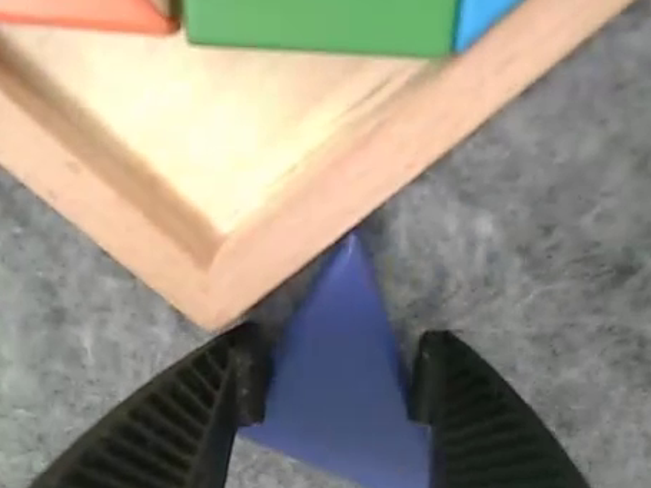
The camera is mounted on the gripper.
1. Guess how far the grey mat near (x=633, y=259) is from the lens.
approx. 11.8 centimetres
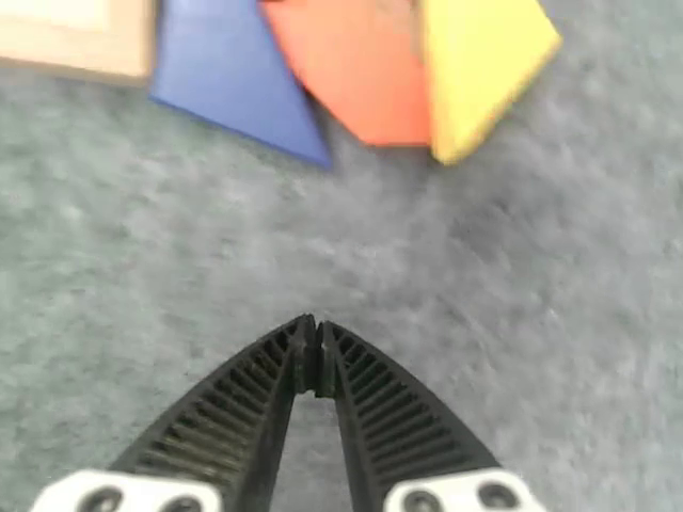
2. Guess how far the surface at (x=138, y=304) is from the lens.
approx. 12.4 centimetres
